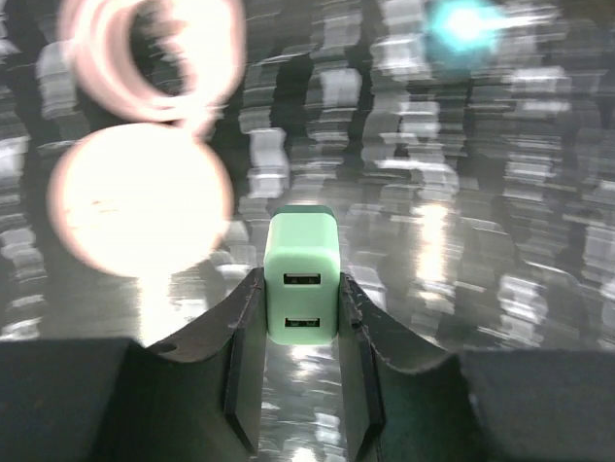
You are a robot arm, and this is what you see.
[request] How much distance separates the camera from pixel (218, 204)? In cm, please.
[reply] 28.2 cm.
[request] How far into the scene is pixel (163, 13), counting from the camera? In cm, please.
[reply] 25.5 cm.
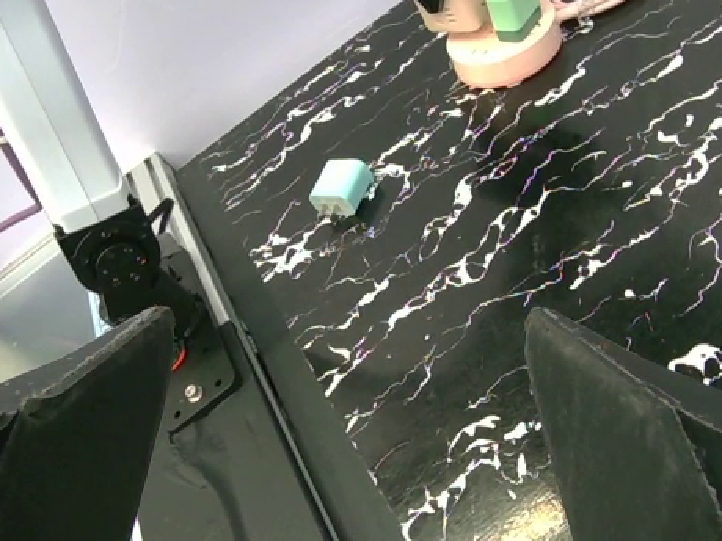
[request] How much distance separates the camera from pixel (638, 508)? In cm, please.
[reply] 9.3 cm.
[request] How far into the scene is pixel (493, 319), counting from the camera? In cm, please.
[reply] 41.3 cm.
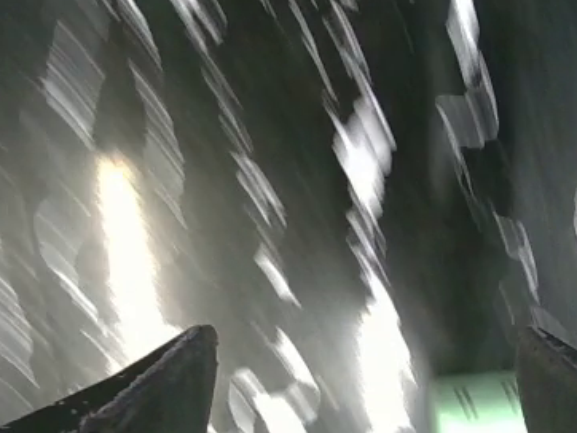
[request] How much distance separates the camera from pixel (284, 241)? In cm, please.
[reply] 22.6 cm.
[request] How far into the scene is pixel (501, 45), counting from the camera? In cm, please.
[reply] 20.3 cm.
